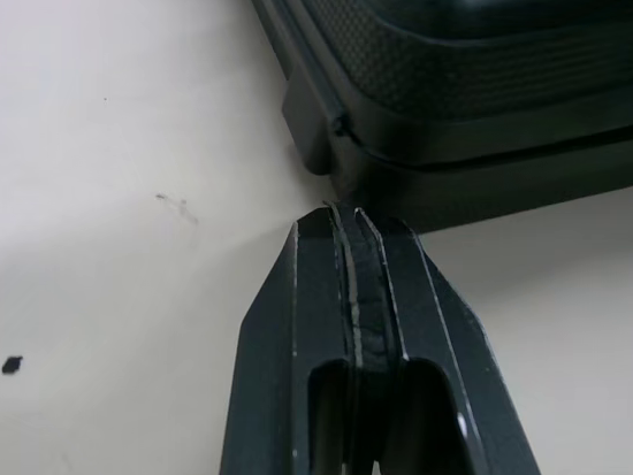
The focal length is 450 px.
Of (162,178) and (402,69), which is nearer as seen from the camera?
(402,69)

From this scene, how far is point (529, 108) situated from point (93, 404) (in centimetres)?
9.3

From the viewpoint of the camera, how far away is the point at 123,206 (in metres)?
0.11

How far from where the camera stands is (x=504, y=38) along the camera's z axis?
0.200ft

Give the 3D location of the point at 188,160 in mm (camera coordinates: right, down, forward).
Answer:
(-32, -20, 115)

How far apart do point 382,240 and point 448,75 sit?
2.6 cm

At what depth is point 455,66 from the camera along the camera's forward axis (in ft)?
0.21

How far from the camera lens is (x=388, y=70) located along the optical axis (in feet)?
0.22

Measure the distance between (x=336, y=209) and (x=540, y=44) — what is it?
39 millimetres

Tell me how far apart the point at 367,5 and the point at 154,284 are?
0.07 meters

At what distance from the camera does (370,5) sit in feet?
0.21

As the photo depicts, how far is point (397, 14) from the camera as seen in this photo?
62 millimetres

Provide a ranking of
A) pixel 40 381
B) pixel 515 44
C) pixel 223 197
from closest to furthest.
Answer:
pixel 515 44, pixel 40 381, pixel 223 197

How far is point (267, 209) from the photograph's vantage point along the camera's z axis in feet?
0.35

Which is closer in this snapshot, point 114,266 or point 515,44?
point 515,44

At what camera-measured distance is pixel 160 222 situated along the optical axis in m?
0.10

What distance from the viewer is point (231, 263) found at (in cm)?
10.0

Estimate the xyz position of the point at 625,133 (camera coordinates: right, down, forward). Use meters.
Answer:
(0.061, -0.020, 0.086)

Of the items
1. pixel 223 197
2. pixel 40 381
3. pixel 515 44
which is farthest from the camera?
pixel 223 197

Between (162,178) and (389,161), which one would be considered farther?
(162,178)

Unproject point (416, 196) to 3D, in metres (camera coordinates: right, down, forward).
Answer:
(0.020, -0.008, 0.088)

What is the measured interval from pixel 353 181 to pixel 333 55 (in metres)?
0.02
